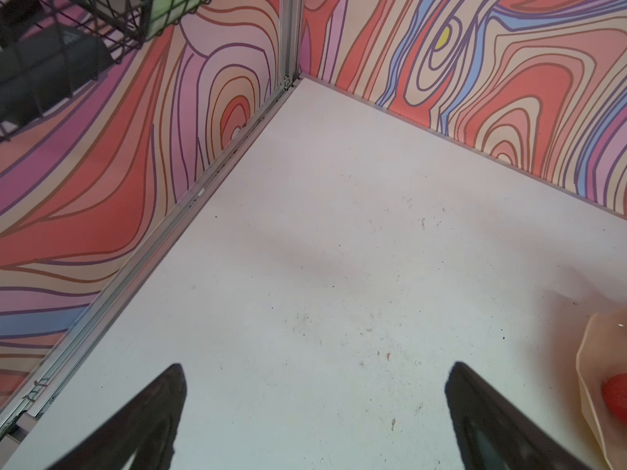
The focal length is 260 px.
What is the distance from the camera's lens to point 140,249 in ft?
1.262

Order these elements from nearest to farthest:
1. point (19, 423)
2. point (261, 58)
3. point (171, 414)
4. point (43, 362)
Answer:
point (171, 414) < point (19, 423) < point (43, 362) < point (261, 58)

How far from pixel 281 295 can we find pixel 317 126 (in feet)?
0.995

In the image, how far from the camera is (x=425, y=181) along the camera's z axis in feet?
1.525

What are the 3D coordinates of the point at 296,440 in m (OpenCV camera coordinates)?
(-0.018, 0.199, 0.275)

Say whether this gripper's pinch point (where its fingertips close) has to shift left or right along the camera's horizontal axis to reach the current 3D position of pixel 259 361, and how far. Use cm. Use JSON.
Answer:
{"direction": "left", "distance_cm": 6.1}

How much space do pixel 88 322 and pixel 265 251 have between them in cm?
23.3

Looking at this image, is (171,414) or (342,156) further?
(342,156)

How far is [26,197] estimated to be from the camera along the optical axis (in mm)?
231

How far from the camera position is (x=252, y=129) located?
517mm

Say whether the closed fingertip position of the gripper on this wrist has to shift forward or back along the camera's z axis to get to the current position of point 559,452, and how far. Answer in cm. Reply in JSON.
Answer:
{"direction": "back", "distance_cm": 3.5}

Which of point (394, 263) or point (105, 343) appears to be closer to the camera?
point (105, 343)

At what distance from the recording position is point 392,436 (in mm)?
288

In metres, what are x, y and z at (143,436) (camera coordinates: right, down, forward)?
(-0.047, 0.053, 0.074)

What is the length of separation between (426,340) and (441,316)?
0.132 ft

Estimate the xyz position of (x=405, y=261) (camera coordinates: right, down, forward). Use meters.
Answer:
(0.135, 0.036, 0.387)

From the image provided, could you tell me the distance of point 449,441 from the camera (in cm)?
29.3

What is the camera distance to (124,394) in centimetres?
27.1

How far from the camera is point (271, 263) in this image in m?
0.356

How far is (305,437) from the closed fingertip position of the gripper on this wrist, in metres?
0.235

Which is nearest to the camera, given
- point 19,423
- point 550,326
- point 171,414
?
point 171,414

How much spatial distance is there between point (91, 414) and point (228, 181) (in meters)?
0.294

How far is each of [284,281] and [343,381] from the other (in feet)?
0.430

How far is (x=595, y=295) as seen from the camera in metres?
0.408

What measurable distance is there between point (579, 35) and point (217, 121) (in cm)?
56.0

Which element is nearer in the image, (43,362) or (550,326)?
(43,362)

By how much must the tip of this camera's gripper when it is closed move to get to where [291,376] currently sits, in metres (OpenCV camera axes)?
(-0.024, 0.101, 0.205)
